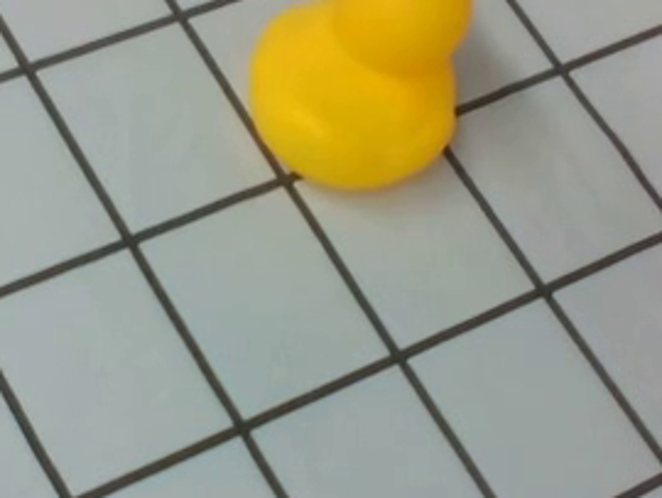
depth at the yellow duck located at (369,69) (centimetres): 39.0
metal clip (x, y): metal clip not found
the spot at pixel (570,352) distance from viewpoint (centimetres): 40.8
the spot at pixel (131,393) depth value (centimetres): 36.2
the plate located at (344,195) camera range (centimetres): not found
